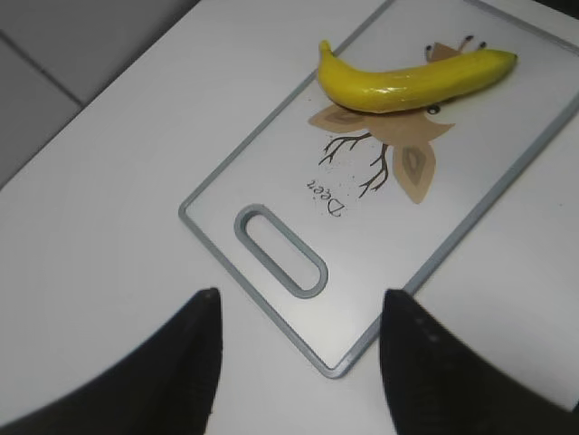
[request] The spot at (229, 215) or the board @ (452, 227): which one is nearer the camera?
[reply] the board @ (452, 227)
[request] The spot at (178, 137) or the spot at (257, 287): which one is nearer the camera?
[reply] the spot at (257, 287)
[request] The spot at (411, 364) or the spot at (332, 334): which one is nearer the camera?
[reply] the spot at (411, 364)
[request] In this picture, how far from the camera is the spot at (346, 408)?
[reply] 352 mm
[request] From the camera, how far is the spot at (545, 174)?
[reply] 377 mm
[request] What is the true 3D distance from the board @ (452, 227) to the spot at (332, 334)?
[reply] 135 mm
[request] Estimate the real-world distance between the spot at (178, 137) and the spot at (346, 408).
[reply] 321 mm
